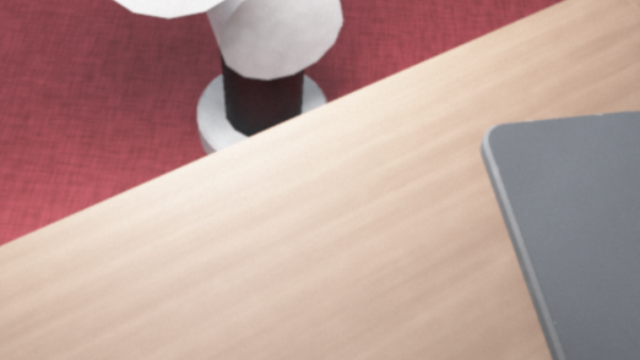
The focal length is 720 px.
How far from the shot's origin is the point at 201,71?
2.713ft

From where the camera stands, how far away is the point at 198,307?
24.2 centimetres

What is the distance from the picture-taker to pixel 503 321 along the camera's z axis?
246 millimetres

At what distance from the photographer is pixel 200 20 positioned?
0.87m

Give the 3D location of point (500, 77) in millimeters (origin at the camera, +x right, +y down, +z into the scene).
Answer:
(77, -44, 310)

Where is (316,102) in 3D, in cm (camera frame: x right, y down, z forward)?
(-0.4, -8.3, 76.5)

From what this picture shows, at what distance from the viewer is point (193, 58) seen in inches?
32.98

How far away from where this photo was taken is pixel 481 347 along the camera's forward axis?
0.787 ft

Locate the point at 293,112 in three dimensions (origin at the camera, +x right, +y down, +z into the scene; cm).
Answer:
(-2.7, -6.8, 72.1)

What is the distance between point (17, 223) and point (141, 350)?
20.74 inches

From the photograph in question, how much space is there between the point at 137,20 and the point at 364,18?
10.85 inches

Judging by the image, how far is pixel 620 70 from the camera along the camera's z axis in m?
0.32

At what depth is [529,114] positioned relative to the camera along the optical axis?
0.30 metres

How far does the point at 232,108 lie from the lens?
0.71 meters
